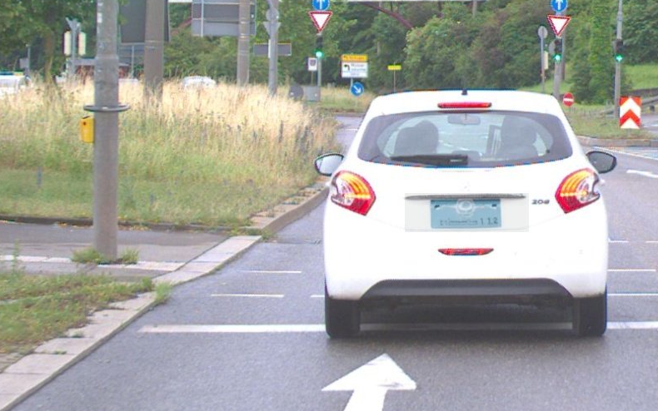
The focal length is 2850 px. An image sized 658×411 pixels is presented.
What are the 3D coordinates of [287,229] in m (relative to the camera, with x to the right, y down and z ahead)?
(-0.39, 0.22, 26.85)

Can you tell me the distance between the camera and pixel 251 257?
23.5m

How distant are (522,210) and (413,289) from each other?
75 centimetres

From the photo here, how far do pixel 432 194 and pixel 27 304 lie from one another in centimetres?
315

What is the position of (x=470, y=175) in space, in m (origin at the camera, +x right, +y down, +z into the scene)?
(0.78, -0.16, 15.79)

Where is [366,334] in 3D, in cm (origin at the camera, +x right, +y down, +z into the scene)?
(21, 72, 1618)

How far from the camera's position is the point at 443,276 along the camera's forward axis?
51.5 ft

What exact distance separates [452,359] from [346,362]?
59 centimetres

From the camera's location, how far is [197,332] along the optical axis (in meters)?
17.0

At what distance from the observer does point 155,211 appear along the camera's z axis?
2720cm

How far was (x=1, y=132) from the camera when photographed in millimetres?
36871

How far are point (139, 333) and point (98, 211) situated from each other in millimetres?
10165

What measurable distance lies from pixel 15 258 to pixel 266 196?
8.37 metres

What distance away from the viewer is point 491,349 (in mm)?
15817

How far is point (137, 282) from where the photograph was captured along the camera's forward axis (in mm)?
19417

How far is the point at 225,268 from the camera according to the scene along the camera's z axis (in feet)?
73.5

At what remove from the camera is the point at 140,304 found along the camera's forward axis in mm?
18624
